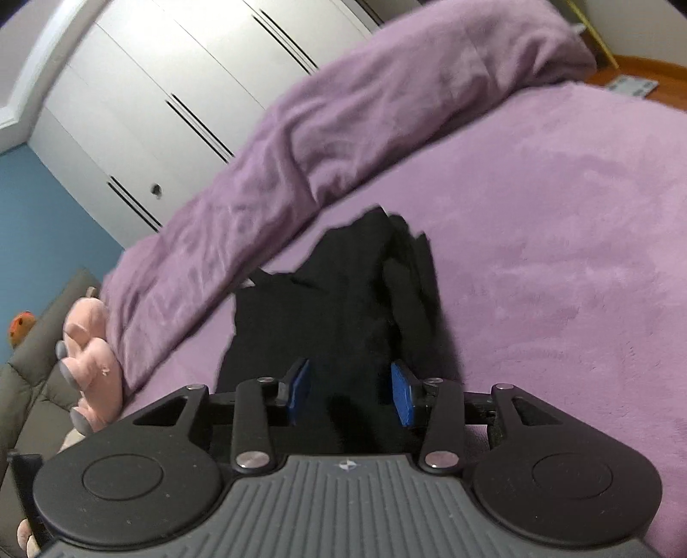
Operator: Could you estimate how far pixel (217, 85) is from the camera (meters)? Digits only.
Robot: 1.595
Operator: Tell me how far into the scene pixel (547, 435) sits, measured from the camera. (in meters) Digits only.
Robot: 0.057
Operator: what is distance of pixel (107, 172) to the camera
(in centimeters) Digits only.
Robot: 177.4
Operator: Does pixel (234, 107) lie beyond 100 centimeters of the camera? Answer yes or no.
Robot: Yes
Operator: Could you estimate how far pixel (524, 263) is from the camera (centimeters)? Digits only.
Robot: 18.2
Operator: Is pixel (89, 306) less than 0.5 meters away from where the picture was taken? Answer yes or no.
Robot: No
